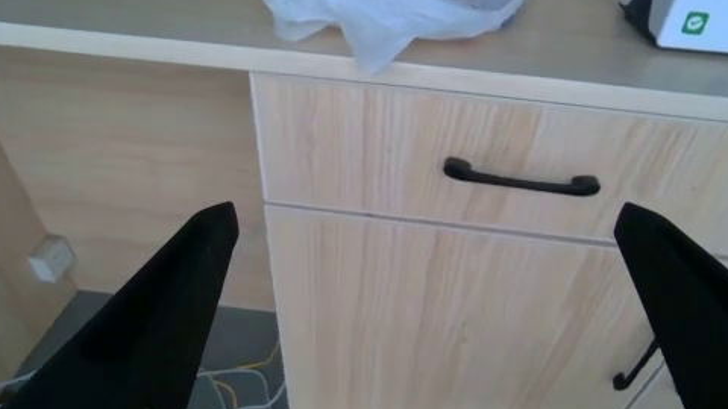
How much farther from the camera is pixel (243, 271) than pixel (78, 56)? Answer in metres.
Depth difference is 0.299 m.
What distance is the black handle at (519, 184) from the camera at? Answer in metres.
The depth is 0.420 m.
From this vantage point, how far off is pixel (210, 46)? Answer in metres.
About 0.404 m.
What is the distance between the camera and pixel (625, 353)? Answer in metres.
0.566 m or so.
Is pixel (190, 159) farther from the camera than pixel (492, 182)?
Yep.
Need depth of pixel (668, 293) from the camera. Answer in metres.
It's roughly 0.104 m from the lens.
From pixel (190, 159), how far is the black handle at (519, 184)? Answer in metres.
About 0.833 m apart.
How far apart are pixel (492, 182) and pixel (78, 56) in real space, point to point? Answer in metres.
Around 0.876 m, point to point.
